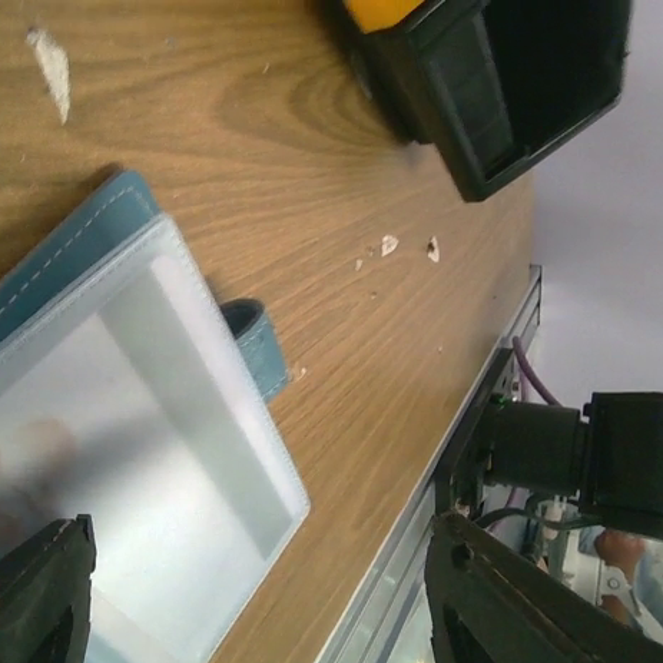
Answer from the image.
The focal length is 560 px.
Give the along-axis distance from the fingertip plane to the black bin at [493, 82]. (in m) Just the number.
0.135
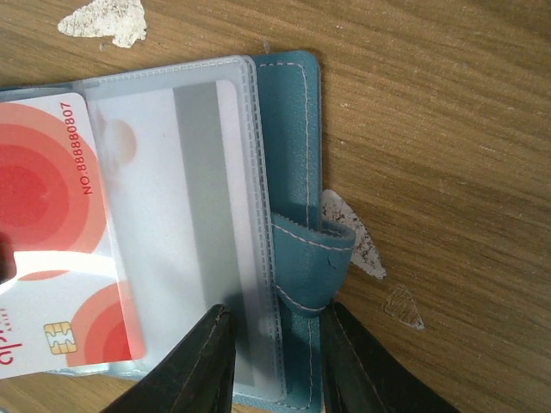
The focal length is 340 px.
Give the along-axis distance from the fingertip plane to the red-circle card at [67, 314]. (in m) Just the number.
0.009
